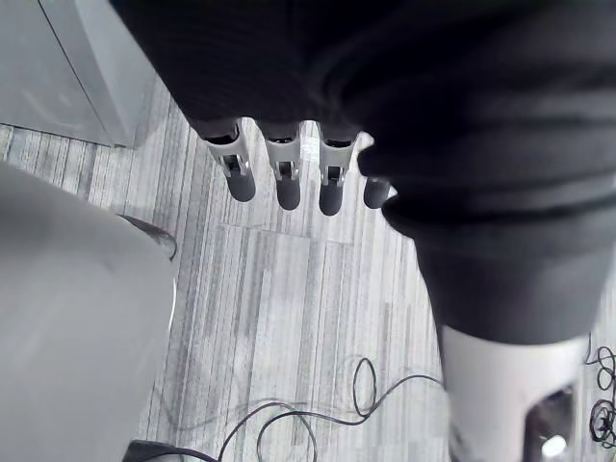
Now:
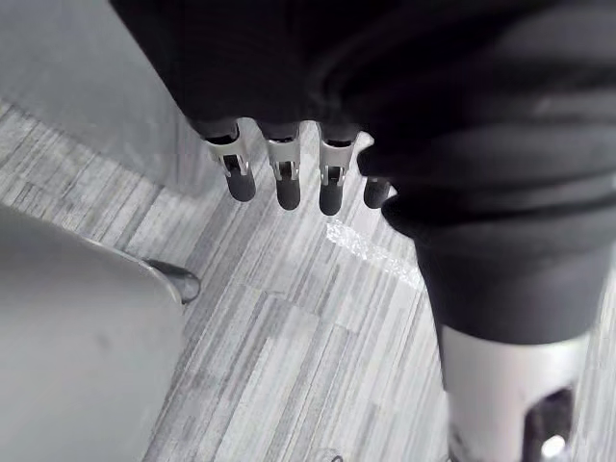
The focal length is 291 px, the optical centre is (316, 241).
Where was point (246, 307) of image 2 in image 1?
[232, 247]
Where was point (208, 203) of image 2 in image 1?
[151, 151]
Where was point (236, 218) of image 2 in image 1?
[187, 158]
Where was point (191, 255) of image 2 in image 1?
[155, 209]
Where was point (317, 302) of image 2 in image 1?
[302, 225]
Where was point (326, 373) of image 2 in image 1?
[332, 288]
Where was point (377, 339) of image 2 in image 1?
[373, 244]
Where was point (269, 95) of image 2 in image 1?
on the gripper
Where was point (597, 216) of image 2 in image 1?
on the gripper
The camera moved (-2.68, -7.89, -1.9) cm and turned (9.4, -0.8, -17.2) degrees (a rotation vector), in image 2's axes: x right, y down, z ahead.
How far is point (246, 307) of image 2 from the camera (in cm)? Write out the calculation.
Same point in image 1: (232, 247)
Lens distortion: small
With the camera's turn undone = (232, 247) rotated by (-9.4, 0.8, 17.2) degrees = (230, 270)
Parallax in y = 270 − 307 = -37 px
Pixels from centre = 270 − 241 = 29 px
Depth = (focal length × move down − pixels from centre × move ahead) ÷ parallax = (291 × (-7.89) − 29 × (-1.9)) ÷ (-37) = (-2295.99 − (-55.1)) ÷ (-37) = -2240.89 ÷ (-37) = 60.6 cm
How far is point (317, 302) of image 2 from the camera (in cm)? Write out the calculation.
Same point in image 1: (302, 225)
Lens distortion: small
With the camera's turn undone = (302, 225) rotated by (-9.4, 0.8, 17.2) degrees = (304, 269)
Parallax in y = 269 − 302 = -33 px
Pixels from centre = 269 − 241 = 28 px
Depth = (focal length × move down − pixels from centre × move ahead) ÷ parallax = (291 × (-7.89) − 28 × (-1.9)) ÷ (-33) = (-2295.99 − (-53.2)) ÷ (-33) = -2242.79 ÷ (-33) = 68.0 cm
